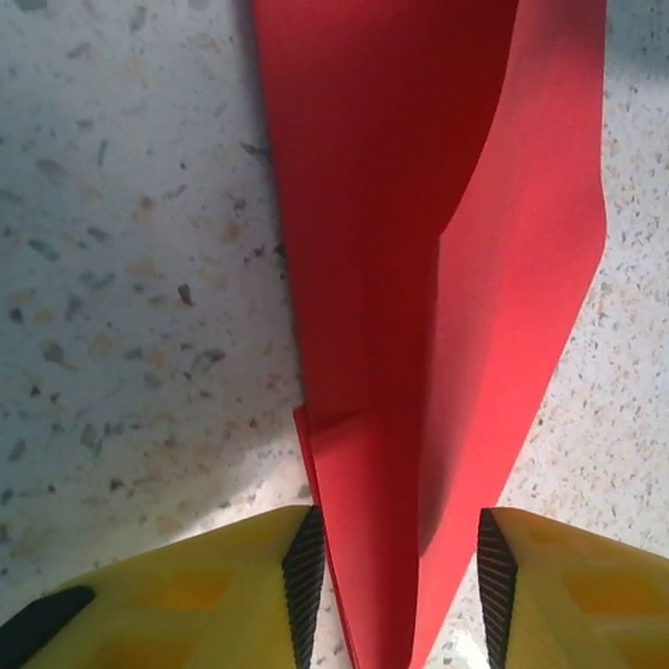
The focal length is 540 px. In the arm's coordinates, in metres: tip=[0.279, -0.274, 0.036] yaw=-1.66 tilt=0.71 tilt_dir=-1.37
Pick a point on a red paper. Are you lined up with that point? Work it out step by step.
Red paper: at (435, 124)
Spot straight below the gripper: (328, 477)
Error right in the image ≈ 0.025 m
Error up in the image ≈ 0.068 m
Image right, in the arm's axes = (cos(yaw), sin(yaw)) = (cos(-1.66), sin(-1.66)) = (-0.089, -0.996)
Image up, in the arm's axes = (-sin(yaw), cos(yaw)) = (0.996, -0.089)
Move = error right × image right + error up × image up = 0.025 × (-0.089, -0.996) + 0.068 × (0.996, -0.089) = (0.066, -0.031) m
Goal = tip + move = (0.279, -0.274) + (0.066, -0.031) = (0.345, -0.305) m
Distance to move = √(0.066² + (-0.031)²) = 0.073 m
Lined up (within 0.02 m)? 0.073 ≥ 0.02, so no
